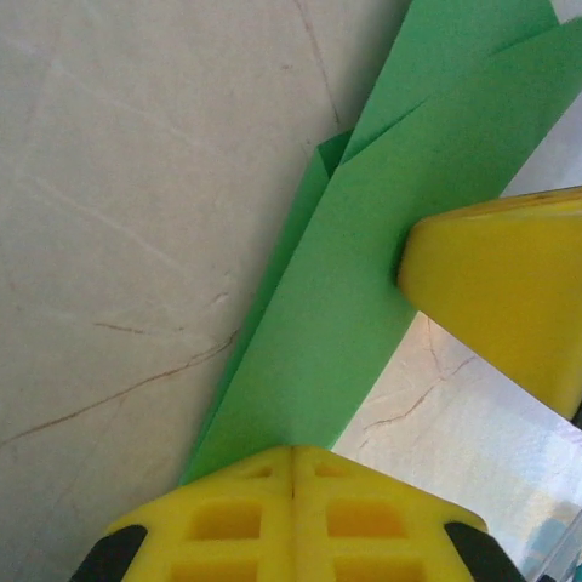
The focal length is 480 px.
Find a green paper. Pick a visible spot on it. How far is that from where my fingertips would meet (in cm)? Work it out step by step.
Where the fingertips would meet: at (291, 472), depth ≈ 9.3 cm
Green paper: at (334, 320), depth ≈ 8.9 cm
Forward = object depth − fingertip depth = 8.9 − 9.3 = -0.4 cm
Right of the fingertips ≈ 0.8 cm
Down from the fingertips ≈ -3.0 cm
Total distance = √(forward² + right² + down²) = √((-0.4)² + 0.8² + (-3.0)²) = 3.1 cm
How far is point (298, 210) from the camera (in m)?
0.08
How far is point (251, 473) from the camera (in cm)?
7.9
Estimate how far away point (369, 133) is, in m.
0.08
